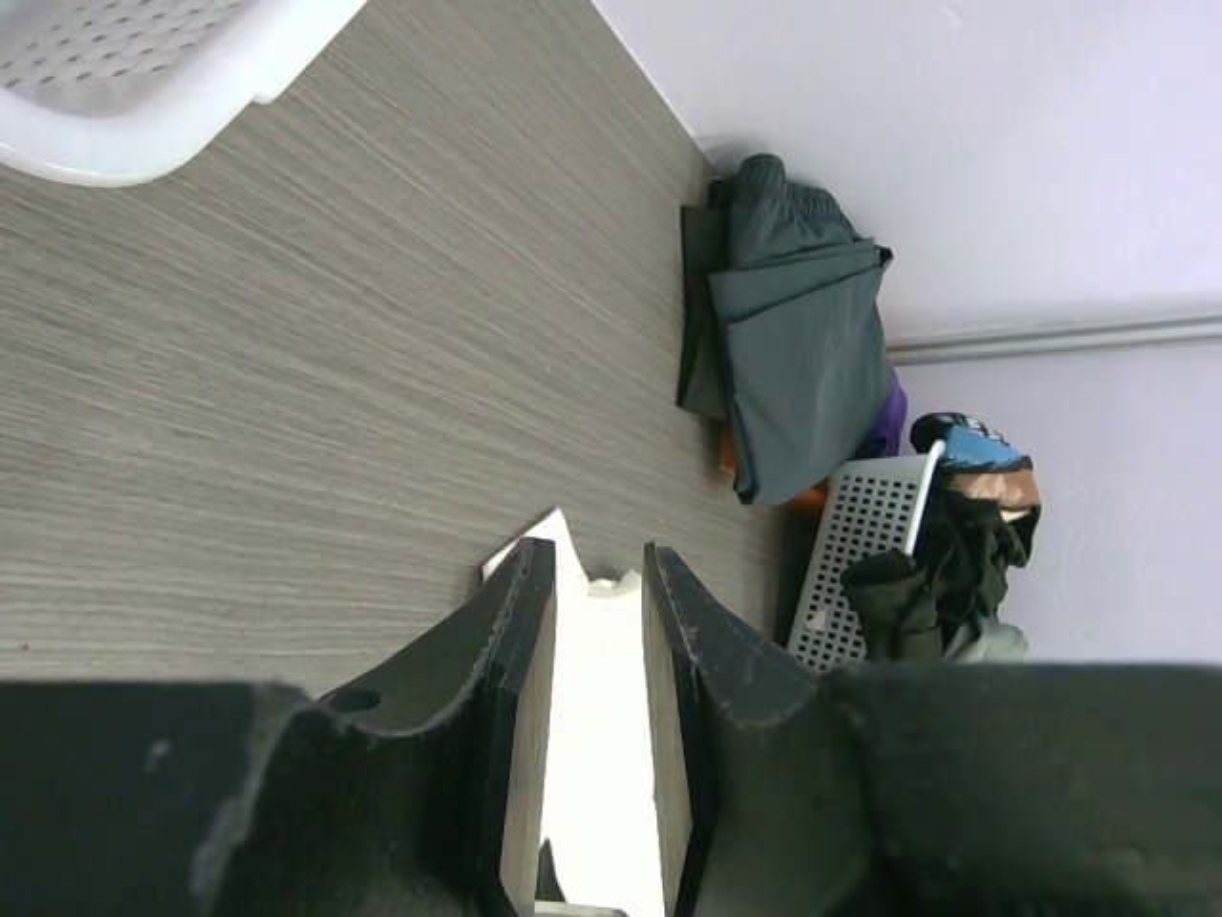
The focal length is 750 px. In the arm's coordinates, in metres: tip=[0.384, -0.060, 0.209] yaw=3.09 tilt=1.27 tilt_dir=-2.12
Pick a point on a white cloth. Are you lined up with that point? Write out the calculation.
White cloth: pixel (600, 816)
Going straight down, the gripper lands at: (121, 552)
Offset right in the picture: about 0.278 m
Offset up in the picture: about -0.161 m
Picture right, in the arm's axes = (cos(yaw), sin(yaw)) = (cos(3.09), sin(3.09)) = (-0.999, 0.052)
Picture up, in the arm's axes = (-sin(yaw), cos(yaw)) = (-0.052, -0.999)
Move = offset right * picture right + offset up * picture up = 0.278 * (-0.999, 0.052) + (-0.161) * (-0.052, -0.999) = (-0.269, 0.175) m
Target = tip + move = (0.384, -0.060) + (-0.269, 0.175) = (0.115, 0.115) m
Distance to move = sqrt((-0.269)^2 + 0.175^2) = 0.321 m
Lined up (within 0.02 m)? 0.321 >= 0.02, so no
